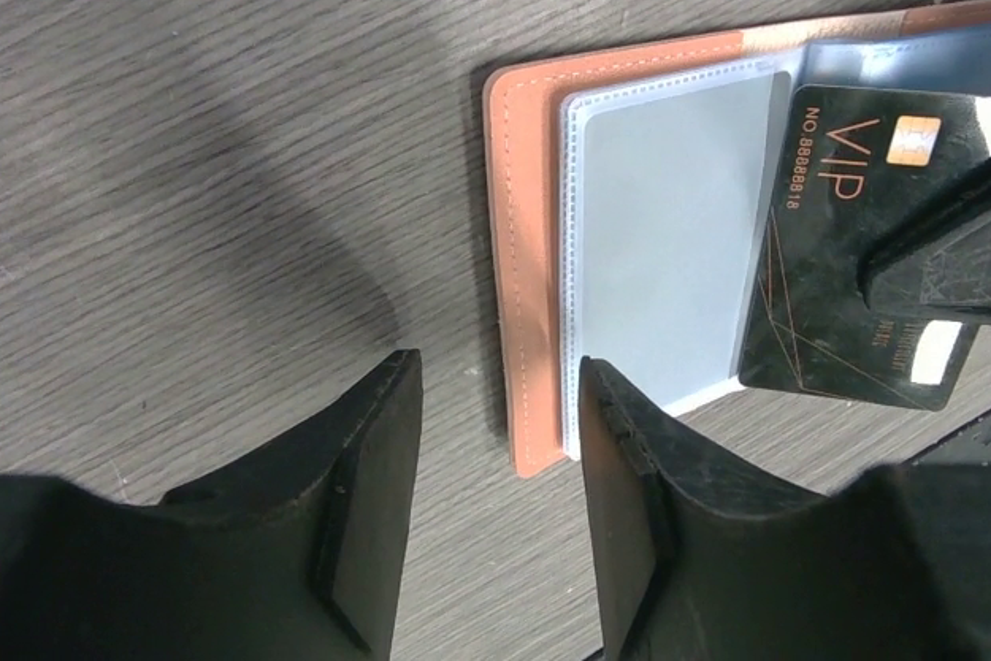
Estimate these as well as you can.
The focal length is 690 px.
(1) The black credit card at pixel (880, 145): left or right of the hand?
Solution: right
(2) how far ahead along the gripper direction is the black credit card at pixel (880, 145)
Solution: 4.0 centimetres
